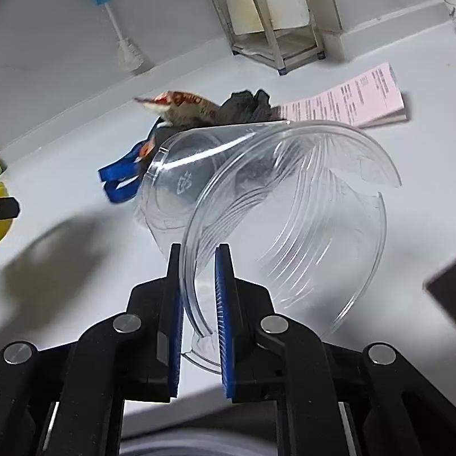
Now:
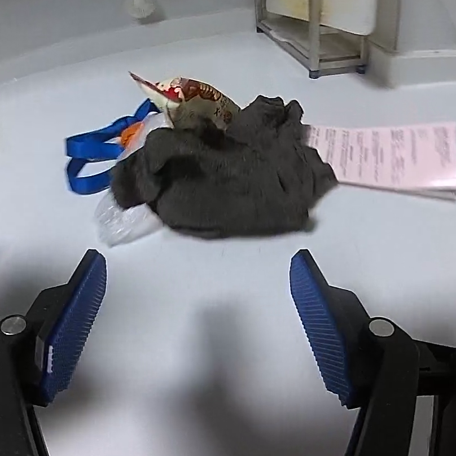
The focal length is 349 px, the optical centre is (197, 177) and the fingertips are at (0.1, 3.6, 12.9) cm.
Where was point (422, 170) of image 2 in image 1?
[370, 106]
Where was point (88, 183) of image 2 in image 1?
[123, 192]
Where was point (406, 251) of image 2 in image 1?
[369, 165]
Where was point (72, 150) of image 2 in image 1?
[105, 176]
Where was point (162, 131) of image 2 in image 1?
[163, 129]
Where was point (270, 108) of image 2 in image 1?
[241, 99]
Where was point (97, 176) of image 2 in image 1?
[128, 185]
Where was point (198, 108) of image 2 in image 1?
[188, 112]
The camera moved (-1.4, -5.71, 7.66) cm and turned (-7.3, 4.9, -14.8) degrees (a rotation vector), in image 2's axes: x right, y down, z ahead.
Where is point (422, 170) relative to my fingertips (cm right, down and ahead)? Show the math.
Same point in image 1: (370, 106)
Lens distortion: too large to triangulate
Depth by eye ≈ 21.8 cm
Right of the camera ≈ 16.6 cm
Down from the camera ≈ -0.5 cm
Offset = (right, down, depth) - fingertips = (16.6, -0.5, 21.8) - (0.1, 3.6, 12.9) = (16.5, -4.1, 8.9) cm
Would closing now pinch that exact spot? no
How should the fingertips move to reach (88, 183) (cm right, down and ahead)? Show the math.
Same point in image 1: (123, 192)
Lens distortion: small
Corrected for the turn = (123, 192) rotated by (7.3, -4.9, 14.8) degrees = (95, 124)
Disparity in y = 124 - 183 = -59 px
Pixels from centre = 124 - 177 = -53 px
Depth = (focal length × move down - pixels from centre × move ahead) / disparity = (349 × (-5.71) - (-53) × 7.66) / (-59) = (-1992.79 - (-405.98)) / (-59) = -1586.81 / (-59) = 26.9 cm
Right of the camera ≈ -8.7 cm
Down from the camera ≈ 0.4 cm
Offset = (right, down, depth) - fingertips = (-8.7, 0.4, 26.9) - (0.1, 3.6, 12.9) = (-8.8, -3.2, 14.0) cm
Would closing now pinch that exact spot? no
